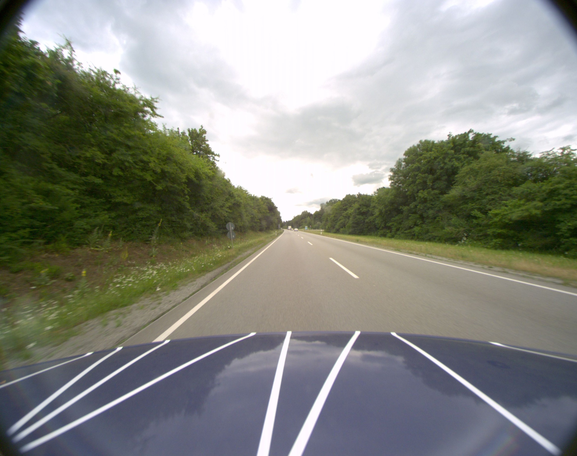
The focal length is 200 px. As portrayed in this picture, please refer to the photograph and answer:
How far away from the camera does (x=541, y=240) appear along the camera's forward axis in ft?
43.8

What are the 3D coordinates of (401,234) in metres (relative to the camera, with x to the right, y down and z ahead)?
(16.73, 0.62, 30.25)

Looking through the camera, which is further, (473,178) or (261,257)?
(473,178)

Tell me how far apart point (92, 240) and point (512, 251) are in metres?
24.3

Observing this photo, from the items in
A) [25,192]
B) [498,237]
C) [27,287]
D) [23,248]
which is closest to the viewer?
[27,287]

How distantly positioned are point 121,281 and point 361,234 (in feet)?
139

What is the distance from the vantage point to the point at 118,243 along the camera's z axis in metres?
9.68

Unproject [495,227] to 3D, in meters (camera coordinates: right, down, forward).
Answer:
(16.00, -0.18, 15.77)

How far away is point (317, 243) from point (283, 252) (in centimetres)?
734

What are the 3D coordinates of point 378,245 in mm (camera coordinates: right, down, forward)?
(7479, 1269, 16993)

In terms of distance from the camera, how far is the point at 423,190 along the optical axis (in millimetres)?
26784

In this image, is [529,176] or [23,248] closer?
[23,248]

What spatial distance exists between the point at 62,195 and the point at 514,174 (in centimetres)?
2839

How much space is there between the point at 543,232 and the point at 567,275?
31.4ft

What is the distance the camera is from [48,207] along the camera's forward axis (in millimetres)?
6476

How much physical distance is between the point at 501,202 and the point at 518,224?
9.81 ft

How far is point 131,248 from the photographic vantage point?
32.9ft

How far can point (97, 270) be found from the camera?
23.8ft

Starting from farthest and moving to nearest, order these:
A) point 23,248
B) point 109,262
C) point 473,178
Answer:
point 473,178, point 109,262, point 23,248

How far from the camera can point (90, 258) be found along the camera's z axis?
772cm

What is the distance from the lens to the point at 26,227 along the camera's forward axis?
19.5ft

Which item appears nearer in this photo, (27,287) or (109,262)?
(27,287)

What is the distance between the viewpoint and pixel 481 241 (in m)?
17.5
